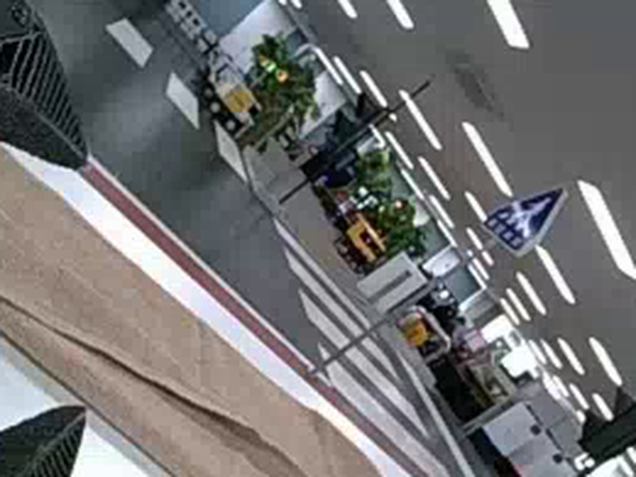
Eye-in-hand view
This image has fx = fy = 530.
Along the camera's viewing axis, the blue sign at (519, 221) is 3299 millimeters out.
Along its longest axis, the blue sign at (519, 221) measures 437 millimeters.
